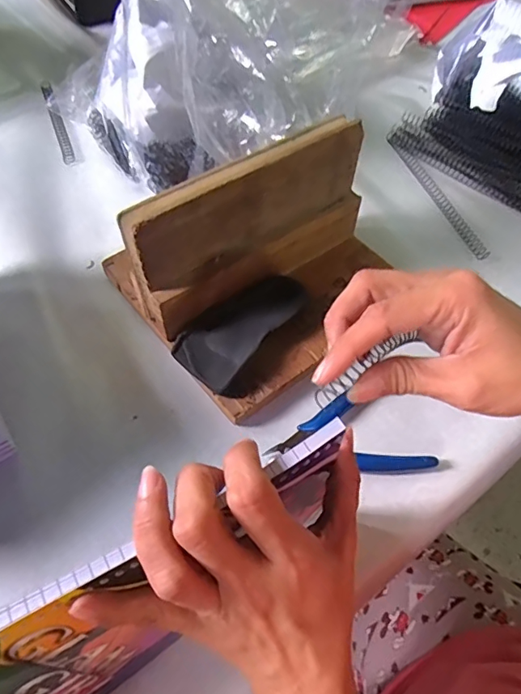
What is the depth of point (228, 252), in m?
0.334
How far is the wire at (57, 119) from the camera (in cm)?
57.9
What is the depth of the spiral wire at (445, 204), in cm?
53.3
